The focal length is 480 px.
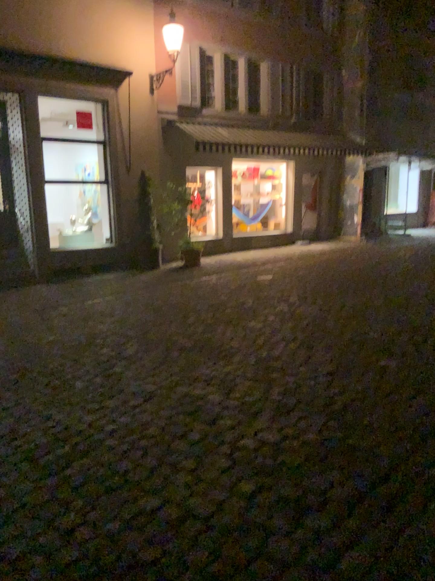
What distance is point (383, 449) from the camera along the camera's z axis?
2781mm

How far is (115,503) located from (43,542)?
0.39m

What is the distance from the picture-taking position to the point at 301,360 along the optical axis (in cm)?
448

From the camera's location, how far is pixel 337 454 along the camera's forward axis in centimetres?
281

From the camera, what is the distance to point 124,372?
14.7 feet

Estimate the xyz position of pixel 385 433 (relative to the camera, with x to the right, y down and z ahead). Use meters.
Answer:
(1.05, 0.93, 2.99)

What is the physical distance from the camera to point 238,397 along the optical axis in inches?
148

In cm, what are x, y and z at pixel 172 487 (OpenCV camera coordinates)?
(-24, 110, 260)

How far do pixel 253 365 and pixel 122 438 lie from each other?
63.4 inches

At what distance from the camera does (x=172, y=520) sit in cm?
233

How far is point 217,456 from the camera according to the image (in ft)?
9.49

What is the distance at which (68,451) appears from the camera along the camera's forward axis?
3080 mm

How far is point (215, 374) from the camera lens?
4289mm

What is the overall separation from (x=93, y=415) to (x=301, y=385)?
5.39 ft

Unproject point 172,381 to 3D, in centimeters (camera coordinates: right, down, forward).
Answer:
(-39, 84, 418)

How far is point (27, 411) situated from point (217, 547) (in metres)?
2.24
